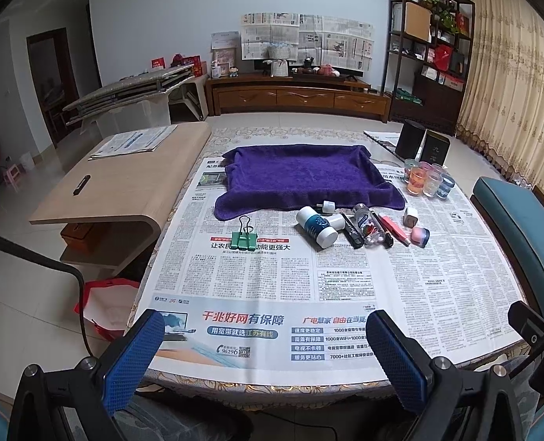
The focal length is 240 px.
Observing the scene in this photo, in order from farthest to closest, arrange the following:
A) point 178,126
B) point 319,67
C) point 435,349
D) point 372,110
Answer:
point 372,110 → point 319,67 → point 178,126 → point 435,349

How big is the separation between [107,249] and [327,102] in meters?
2.195

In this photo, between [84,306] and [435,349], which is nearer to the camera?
[435,349]

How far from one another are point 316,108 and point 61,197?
7.243 ft

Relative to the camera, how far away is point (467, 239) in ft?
1.319

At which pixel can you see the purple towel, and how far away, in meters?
(305, 175), 0.539 meters

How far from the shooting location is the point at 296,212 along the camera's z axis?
451mm

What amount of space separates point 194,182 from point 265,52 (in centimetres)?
200.5

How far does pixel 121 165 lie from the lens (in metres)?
0.528

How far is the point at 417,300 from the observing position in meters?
0.306

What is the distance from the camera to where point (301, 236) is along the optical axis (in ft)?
1.326

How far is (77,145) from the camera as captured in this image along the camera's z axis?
2183 mm

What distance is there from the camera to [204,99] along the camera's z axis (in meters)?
2.017

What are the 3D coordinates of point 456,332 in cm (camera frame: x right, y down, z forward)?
(28.8, 16.2, 25.8)

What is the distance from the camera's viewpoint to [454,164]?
5.377 feet

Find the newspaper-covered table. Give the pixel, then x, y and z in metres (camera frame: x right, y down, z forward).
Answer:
(270,269), at (-0.003, 0.073, 0.355)

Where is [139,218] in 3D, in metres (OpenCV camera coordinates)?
(-0.238, -0.009, 0.388)

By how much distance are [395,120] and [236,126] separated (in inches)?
64.83
